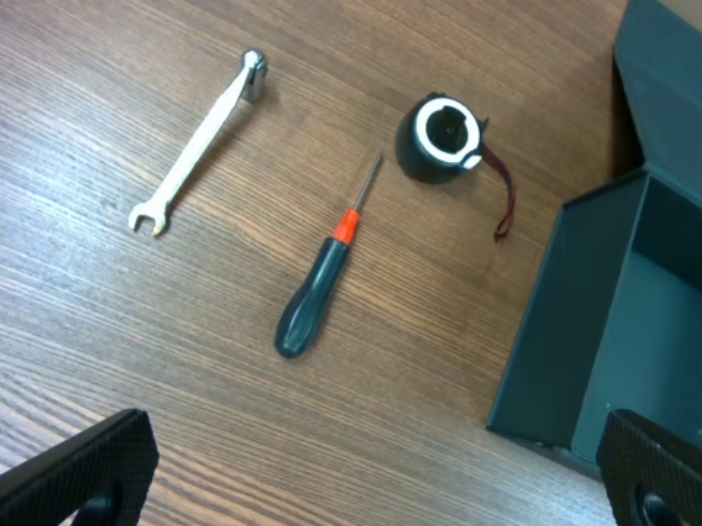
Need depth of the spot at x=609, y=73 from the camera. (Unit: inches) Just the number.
15.5

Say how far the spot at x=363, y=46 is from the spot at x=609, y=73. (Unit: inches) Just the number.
8.7

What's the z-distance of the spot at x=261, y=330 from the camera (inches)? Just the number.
11.4

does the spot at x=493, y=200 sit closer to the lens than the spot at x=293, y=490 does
no

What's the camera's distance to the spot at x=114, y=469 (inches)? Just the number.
3.3

